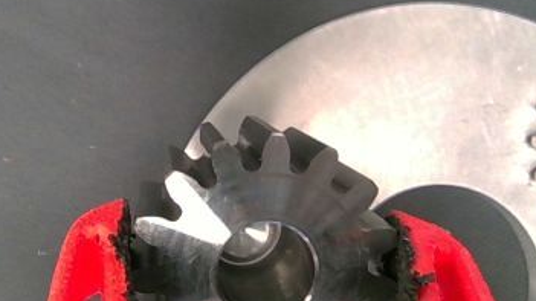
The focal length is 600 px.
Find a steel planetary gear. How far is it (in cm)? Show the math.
Pixel: (271, 251)
Endpoints: (160, 272), (392, 245)
Apparent size = sqrt((392 - 160)^2 + (272 - 245)^2) = 234 px
Actual size ≈ 3.5 cm
Distance from the camera = focal length * actual size / apparent size = 600 * 3.5 / 234 = 9.0 cm
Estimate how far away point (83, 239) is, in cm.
8.5
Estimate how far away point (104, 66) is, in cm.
14.4
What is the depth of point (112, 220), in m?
0.089
